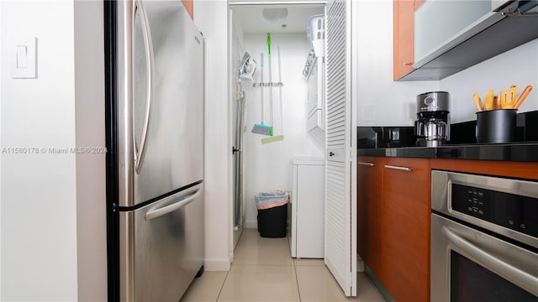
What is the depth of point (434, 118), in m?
1.420
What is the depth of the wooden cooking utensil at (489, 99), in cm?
114.3
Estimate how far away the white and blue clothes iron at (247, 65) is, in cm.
256.8
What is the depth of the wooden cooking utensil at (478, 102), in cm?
122.2
